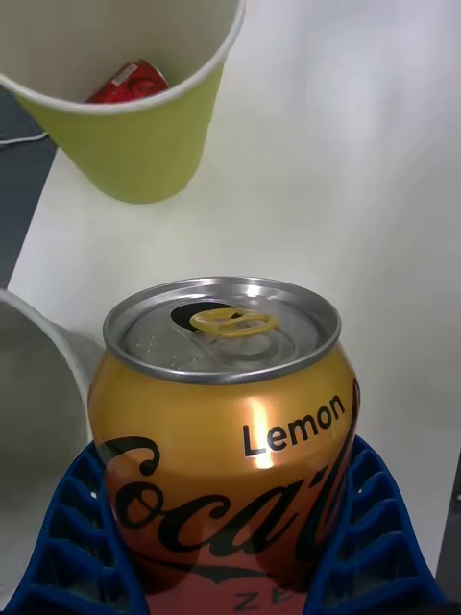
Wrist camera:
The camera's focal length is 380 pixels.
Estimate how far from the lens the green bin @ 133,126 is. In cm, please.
26.4 centimetres
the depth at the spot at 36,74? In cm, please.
35.2 centimetres
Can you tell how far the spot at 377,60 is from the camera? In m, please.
0.543 metres
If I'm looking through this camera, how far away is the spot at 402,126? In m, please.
0.536 metres
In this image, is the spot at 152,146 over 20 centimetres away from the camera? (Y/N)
Y
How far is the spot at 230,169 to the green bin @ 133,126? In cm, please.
25.4 centimetres
